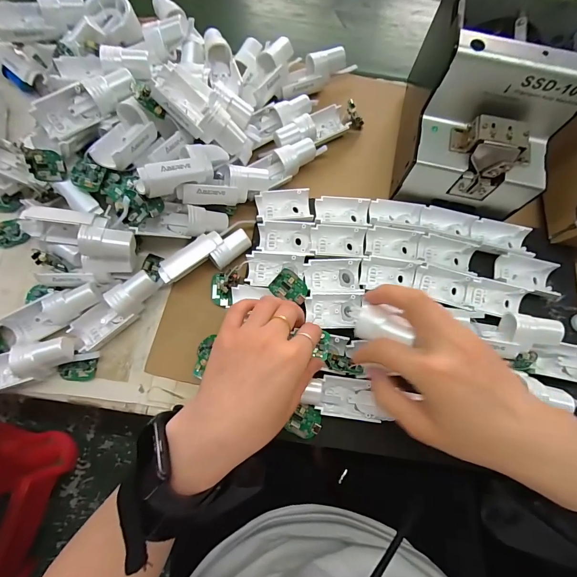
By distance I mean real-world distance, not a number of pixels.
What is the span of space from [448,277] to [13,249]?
1.497 feet

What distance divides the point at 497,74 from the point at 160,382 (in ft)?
1.324

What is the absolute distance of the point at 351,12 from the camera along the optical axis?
0.493 m

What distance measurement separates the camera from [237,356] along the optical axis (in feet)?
0.770

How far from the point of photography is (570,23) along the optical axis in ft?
0.995

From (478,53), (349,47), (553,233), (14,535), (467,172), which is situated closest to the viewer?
(478,53)

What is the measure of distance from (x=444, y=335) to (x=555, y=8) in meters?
0.313

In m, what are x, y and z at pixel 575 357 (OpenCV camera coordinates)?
(0.266, 0.064, 0.313)

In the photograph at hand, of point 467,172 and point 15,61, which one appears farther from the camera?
point 15,61

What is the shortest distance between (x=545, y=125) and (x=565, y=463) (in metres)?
0.301

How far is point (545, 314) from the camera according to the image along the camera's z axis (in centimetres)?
34.7

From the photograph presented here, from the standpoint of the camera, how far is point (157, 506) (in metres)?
0.213

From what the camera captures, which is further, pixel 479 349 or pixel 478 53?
pixel 478 53

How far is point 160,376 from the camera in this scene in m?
0.331

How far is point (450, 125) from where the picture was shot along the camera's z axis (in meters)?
0.325

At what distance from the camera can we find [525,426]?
204 mm

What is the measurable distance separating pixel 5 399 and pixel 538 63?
1314mm

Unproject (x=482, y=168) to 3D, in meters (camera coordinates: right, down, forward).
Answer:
(0.181, -0.112, 0.315)

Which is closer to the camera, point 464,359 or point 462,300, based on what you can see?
point 464,359

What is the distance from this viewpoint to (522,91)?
28.5 cm

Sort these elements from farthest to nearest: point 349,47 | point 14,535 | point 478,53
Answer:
point 14,535, point 349,47, point 478,53

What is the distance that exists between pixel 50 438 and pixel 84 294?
0.857 m

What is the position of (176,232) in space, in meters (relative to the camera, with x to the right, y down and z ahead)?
(-0.116, -0.058, 0.349)
